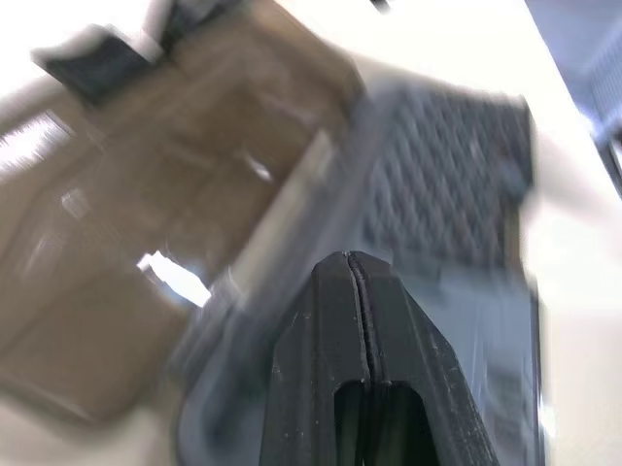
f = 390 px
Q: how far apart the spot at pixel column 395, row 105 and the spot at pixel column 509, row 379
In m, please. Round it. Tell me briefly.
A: 0.14 m or so.
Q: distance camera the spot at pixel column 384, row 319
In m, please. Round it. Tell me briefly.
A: Roughly 0.07 m from the viewpoint.
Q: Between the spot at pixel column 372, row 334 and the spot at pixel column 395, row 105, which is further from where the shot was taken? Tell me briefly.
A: The spot at pixel column 395, row 105 is the farther one.
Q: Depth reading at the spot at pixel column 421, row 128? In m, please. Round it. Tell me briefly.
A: About 0.19 m from the camera.
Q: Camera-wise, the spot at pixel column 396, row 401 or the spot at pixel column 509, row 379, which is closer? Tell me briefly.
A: The spot at pixel column 396, row 401 is closer to the camera.
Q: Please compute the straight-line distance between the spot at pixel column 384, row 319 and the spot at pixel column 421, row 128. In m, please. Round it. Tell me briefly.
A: Best guess: 0.14 m.
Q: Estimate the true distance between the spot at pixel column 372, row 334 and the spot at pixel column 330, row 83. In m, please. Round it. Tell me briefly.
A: Roughly 0.18 m.
